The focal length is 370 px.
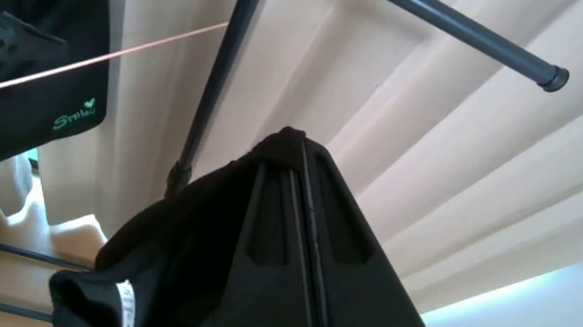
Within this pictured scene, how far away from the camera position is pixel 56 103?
2.092 ft

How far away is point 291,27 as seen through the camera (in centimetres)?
57.1

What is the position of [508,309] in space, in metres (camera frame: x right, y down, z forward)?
(0.570, 0.385, 0.992)

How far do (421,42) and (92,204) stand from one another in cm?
105.1

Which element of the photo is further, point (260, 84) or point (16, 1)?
point (260, 84)

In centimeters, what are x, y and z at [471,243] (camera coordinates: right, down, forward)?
(45.7, 20.5, 96.1)

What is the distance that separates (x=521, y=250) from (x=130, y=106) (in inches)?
39.35

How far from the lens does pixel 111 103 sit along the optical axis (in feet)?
2.45

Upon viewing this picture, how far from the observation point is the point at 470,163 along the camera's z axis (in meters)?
0.73

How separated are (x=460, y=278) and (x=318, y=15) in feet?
3.06

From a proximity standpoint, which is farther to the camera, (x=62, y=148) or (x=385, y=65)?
(x=62, y=148)

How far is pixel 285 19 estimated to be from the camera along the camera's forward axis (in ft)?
1.84

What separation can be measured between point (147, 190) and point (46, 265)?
395mm

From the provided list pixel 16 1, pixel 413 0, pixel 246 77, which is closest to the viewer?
pixel 413 0

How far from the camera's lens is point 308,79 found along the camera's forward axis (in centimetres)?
64.9

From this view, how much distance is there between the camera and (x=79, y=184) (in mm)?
1032

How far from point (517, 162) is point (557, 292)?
43.1 centimetres

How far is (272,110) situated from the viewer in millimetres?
725

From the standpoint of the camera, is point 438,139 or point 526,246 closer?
point 438,139

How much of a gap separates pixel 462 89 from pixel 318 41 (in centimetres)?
24.7

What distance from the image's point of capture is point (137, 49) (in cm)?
62.3

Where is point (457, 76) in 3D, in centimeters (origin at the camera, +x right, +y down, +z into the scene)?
(26.0, -13.7, 59.2)

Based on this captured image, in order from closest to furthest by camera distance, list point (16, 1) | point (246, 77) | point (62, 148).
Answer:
point (16, 1) < point (246, 77) < point (62, 148)
